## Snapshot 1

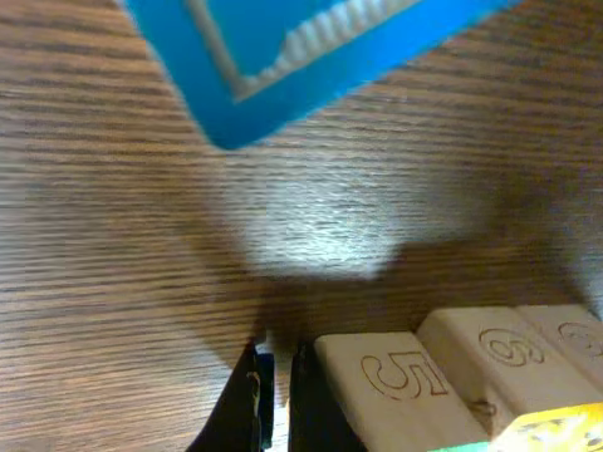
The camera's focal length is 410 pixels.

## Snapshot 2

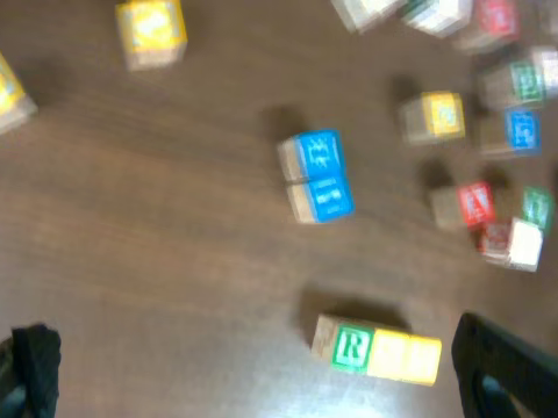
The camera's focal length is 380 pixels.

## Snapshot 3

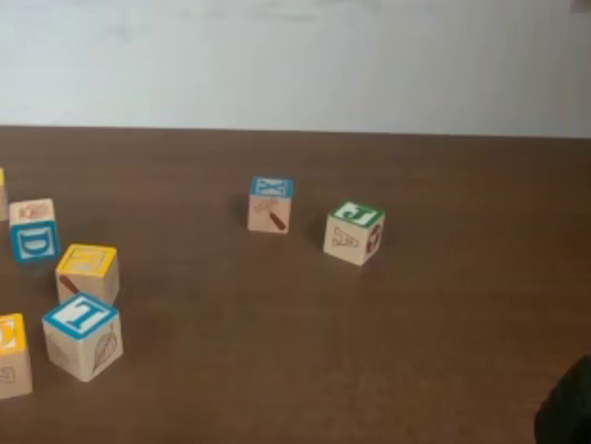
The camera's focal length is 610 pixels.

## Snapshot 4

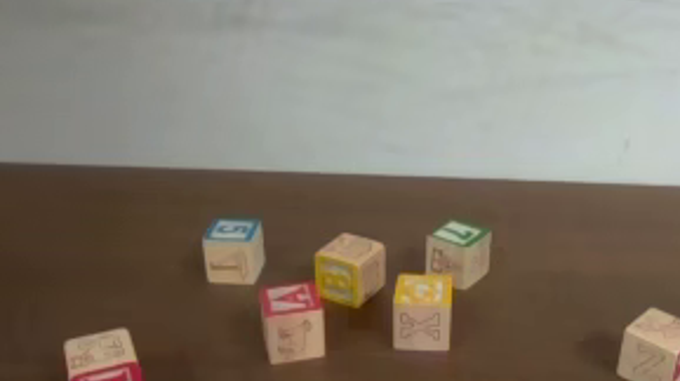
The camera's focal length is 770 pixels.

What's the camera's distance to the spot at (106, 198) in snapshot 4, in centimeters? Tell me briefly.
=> Somewhere near 61.9 cm.
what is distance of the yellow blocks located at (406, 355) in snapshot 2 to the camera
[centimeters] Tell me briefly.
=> That's 28.9 cm.
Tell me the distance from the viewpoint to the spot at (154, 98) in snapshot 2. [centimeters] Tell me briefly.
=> 26.0 cm, roughly.
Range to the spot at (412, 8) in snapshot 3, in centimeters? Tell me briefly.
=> It's 59.4 cm away.
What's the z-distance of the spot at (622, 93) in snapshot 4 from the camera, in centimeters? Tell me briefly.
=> The spot at (622, 93) in snapshot 4 sits about 58.7 cm away.
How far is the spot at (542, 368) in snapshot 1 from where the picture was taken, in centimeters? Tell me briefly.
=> It's 10.2 cm away.
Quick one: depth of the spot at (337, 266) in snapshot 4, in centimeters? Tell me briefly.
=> Approximately 45.6 cm.
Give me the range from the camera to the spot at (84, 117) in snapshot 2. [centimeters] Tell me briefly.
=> About 24.3 cm.
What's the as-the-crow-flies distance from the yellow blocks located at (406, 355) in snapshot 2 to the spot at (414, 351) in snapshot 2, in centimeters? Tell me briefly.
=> ~0.8 cm
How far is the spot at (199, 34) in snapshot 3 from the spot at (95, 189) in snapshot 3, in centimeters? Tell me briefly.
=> My estimate is 18.8 cm.
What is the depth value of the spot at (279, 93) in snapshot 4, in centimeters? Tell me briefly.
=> That's 62.9 cm.
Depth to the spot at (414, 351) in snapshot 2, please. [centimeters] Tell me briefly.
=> About 29.2 cm from the camera.
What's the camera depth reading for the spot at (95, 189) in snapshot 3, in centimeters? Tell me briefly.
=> It's about 50.3 cm away.
